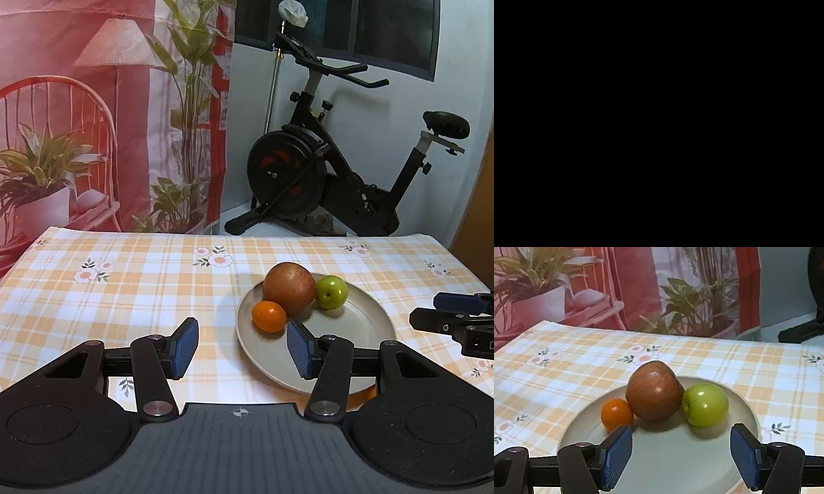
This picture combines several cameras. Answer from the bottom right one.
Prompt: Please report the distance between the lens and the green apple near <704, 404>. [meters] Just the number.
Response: 0.293

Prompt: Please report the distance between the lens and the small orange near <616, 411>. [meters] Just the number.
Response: 0.312

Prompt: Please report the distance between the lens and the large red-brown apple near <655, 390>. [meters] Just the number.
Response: 0.306

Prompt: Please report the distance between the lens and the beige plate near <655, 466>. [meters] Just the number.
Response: 0.279

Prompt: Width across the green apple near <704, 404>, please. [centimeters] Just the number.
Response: 4.7

